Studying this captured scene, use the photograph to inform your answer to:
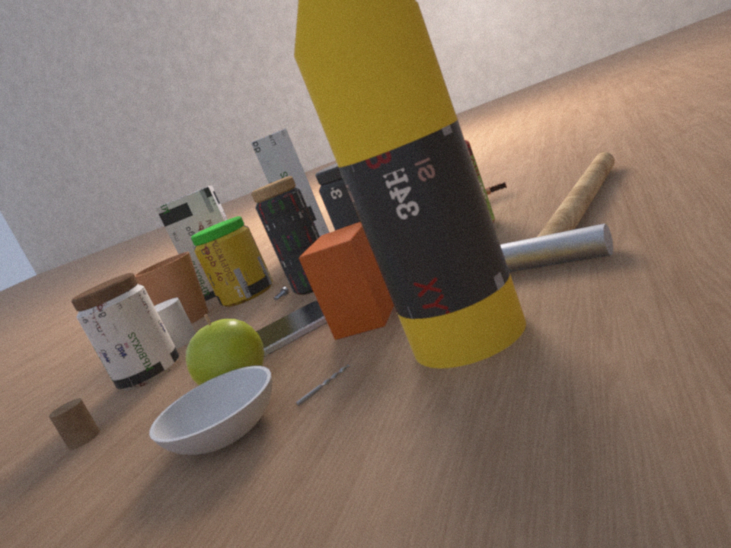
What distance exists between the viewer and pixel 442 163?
0.357m

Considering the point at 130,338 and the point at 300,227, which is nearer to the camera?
the point at 130,338

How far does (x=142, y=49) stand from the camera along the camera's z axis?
3.955 metres

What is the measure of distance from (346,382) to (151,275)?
0.471 meters

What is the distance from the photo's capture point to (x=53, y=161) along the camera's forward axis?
4.597 metres

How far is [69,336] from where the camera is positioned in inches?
45.81

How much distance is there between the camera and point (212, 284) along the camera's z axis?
833 mm

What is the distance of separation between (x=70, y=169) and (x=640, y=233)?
16.144 ft

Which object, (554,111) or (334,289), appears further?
(554,111)

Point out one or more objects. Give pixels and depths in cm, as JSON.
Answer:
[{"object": "box", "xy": [347, 281], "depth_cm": 51.1}, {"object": "jar", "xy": [287, 227], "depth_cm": 70.6}]

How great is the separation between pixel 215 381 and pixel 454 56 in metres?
3.214

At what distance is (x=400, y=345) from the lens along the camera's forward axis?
46.5 centimetres

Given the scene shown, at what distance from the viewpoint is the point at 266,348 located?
1.863ft

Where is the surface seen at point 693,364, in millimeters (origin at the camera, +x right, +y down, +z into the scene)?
(171, 48, 294)

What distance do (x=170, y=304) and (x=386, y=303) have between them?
0.332 m

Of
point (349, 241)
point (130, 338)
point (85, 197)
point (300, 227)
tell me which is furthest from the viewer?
point (85, 197)

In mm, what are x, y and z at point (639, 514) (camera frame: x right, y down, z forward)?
(107, 94, 220)

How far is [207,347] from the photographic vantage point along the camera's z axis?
0.480 metres
